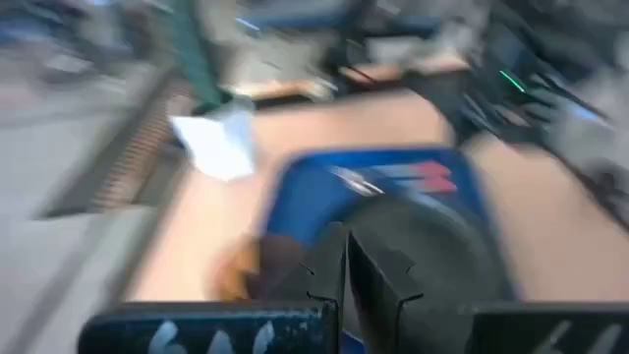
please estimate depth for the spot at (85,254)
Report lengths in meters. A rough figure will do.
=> 1.88 meters
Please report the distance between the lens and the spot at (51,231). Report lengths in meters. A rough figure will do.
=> 2.08 meters
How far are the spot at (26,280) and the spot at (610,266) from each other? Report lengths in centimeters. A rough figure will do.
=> 251 centimeters
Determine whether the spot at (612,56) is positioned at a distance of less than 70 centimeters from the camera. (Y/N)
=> Y
